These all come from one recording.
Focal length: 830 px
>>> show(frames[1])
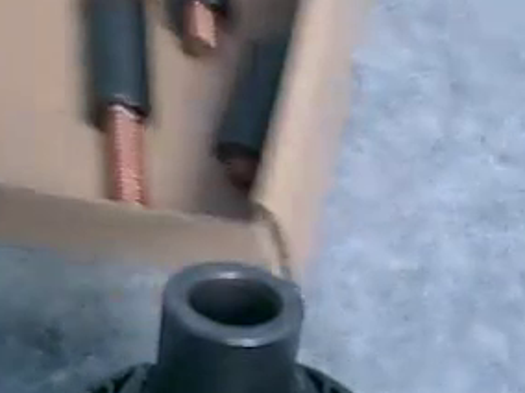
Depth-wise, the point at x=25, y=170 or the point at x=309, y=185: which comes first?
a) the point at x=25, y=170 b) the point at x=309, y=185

b) the point at x=309, y=185

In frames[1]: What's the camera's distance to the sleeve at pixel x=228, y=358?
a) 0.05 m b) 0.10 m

b) 0.10 m

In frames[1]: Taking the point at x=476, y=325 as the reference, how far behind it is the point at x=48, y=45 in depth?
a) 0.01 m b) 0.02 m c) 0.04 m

c) 0.04 m

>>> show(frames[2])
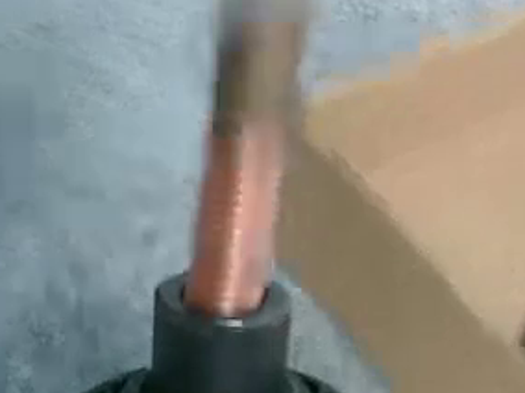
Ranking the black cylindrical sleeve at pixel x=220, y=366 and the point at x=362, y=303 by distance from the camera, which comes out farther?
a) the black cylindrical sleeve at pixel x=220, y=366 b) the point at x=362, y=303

b) the point at x=362, y=303

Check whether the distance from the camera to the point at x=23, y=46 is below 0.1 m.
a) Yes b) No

b) No

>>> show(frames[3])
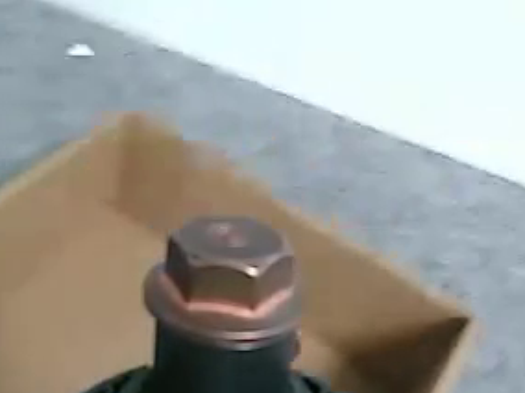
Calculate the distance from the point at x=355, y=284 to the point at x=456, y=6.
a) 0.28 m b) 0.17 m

b) 0.17 m

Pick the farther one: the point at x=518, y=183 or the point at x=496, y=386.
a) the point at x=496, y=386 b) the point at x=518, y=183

b) the point at x=518, y=183

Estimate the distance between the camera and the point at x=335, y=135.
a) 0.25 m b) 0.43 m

b) 0.43 m

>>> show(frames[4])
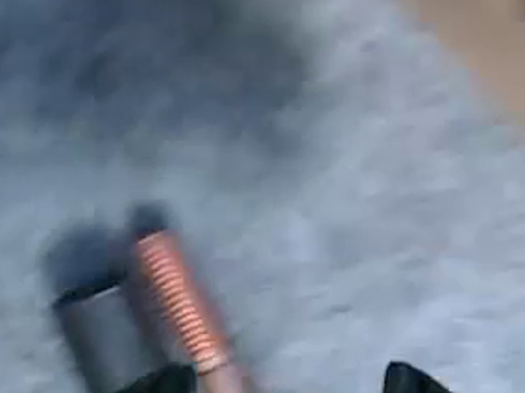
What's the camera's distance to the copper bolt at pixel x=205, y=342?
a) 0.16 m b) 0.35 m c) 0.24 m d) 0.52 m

a) 0.16 m

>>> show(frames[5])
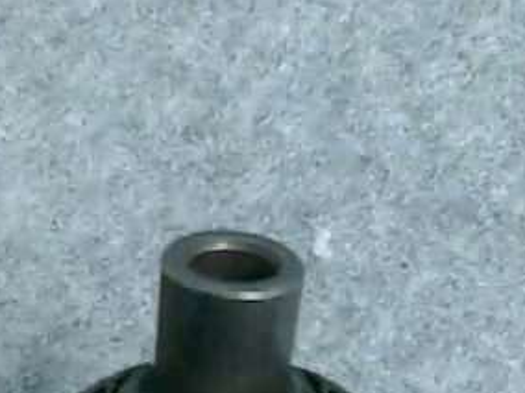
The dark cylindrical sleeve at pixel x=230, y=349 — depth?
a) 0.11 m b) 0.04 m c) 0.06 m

a) 0.11 m

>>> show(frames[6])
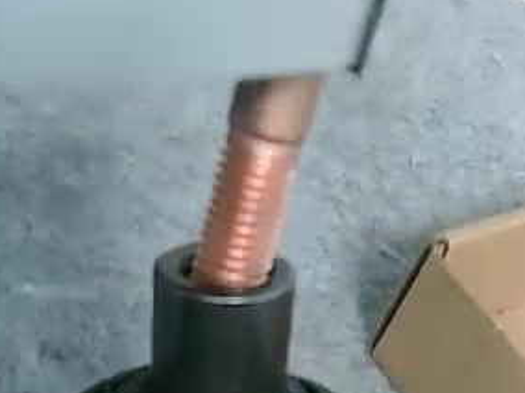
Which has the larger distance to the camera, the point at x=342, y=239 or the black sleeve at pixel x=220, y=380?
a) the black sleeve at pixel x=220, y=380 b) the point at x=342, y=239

b) the point at x=342, y=239

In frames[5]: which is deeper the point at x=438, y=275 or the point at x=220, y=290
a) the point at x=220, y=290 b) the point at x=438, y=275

b) the point at x=438, y=275

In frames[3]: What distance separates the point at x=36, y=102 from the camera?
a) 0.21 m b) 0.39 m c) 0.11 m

b) 0.39 m

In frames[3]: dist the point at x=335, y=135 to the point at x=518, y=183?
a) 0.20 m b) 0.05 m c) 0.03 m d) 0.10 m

d) 0.10 m

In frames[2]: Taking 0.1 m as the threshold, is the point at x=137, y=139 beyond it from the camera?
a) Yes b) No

a) Yes

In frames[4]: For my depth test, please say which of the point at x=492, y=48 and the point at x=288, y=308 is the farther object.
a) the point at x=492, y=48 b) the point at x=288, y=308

b) the point at x=288, y=308

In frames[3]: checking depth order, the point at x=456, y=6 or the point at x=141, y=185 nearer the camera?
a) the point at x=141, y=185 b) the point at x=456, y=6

a) the point at x=141, y=185

